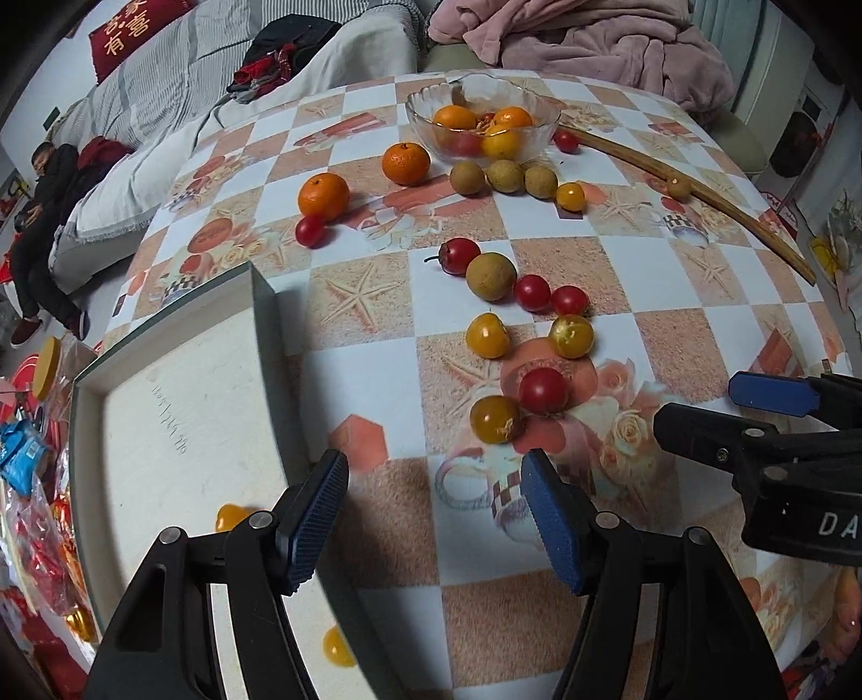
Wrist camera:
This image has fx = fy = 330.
Scanning the photo from top to bottom, which of the red tomato at 543,391 or the brown longan would you reach last?

the red tomato

Trimming the picture strip by strip from its top, does the dark yellow tomato at 494,419 survive longer than the small yellow tomato at 570,195?

yes

